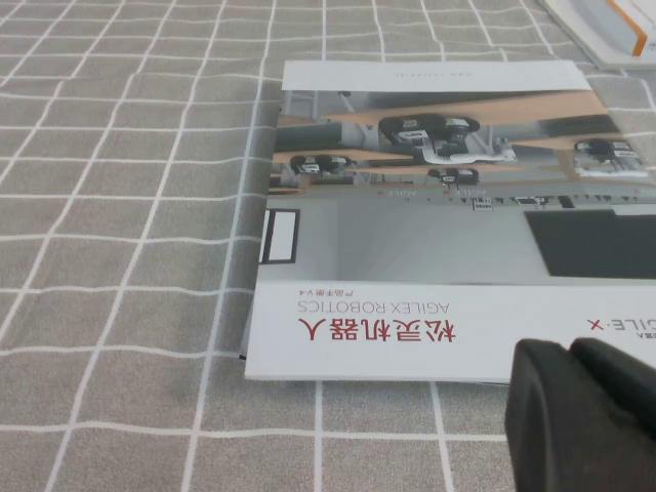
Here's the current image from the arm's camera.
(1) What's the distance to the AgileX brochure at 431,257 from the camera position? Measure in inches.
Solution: about 11.7 inches
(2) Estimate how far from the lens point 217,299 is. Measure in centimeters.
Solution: about 30.8 centimeters
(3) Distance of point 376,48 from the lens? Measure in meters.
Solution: about 0.523 meters
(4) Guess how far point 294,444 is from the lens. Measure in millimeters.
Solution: about 246 millimeters
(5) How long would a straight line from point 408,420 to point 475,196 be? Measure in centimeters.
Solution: about 13.7 centimeters
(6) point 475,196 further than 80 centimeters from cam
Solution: no
